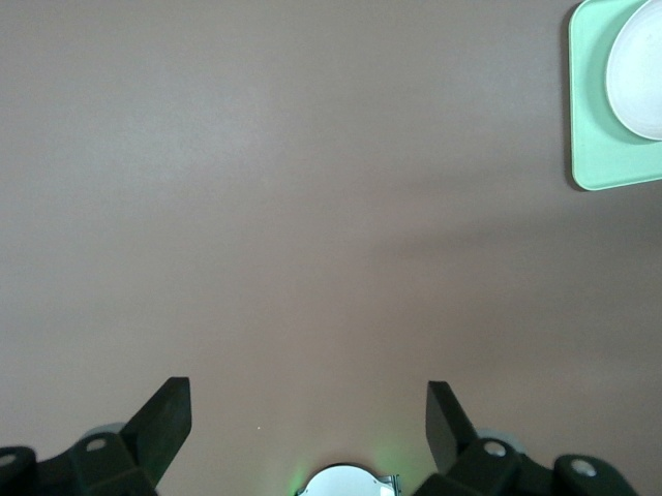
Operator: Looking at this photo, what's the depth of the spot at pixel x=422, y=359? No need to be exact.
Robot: I'd say 67 centimeters.
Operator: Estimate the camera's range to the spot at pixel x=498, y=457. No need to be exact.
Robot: 10 centimeters.
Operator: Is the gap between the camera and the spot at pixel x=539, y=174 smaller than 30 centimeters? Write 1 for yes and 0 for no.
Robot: 0
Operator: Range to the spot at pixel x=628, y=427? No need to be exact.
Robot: 71 centimeters.
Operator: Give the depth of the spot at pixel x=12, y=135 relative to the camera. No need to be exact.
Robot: Somewhere near 58 centimeters.
